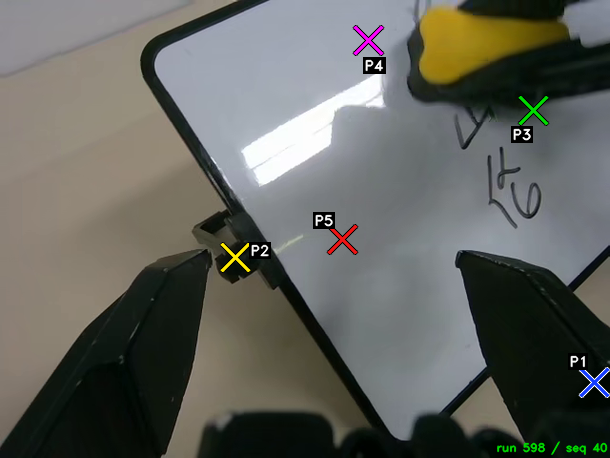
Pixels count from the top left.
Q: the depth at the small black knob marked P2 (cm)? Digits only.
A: 12
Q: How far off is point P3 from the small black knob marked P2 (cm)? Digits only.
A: 14
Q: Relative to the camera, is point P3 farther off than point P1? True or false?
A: true
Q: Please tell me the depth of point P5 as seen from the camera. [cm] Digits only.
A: 13
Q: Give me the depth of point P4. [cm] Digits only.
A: 14
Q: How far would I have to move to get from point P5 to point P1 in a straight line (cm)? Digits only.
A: 8
